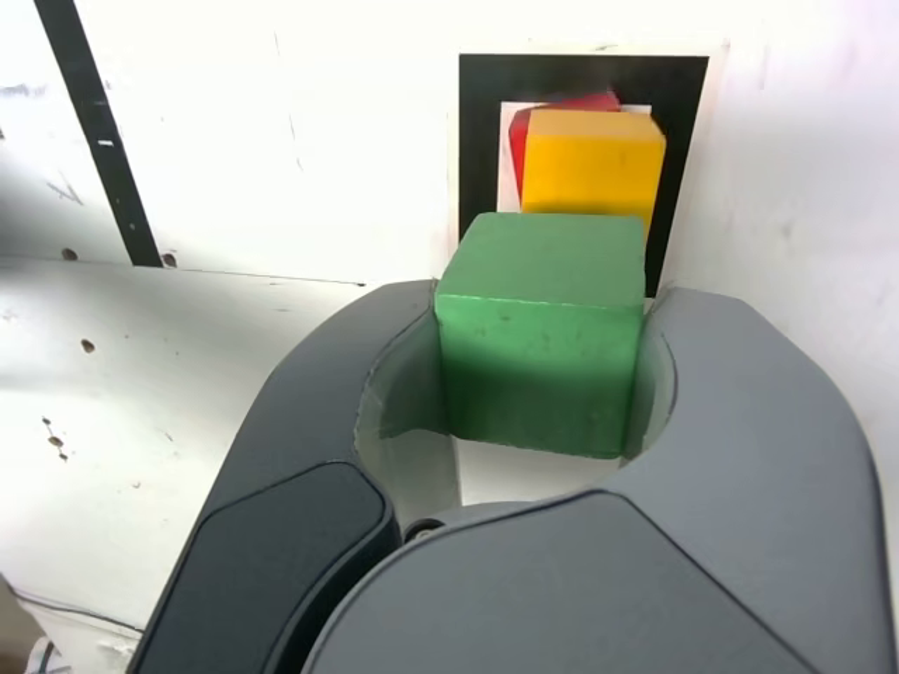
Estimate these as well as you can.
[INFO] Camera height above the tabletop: 10 inches
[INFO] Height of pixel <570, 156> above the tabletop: 3 inches
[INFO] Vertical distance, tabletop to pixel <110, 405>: 0 inches
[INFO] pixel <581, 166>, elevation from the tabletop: 3 inches
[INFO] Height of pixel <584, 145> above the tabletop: 3 inches
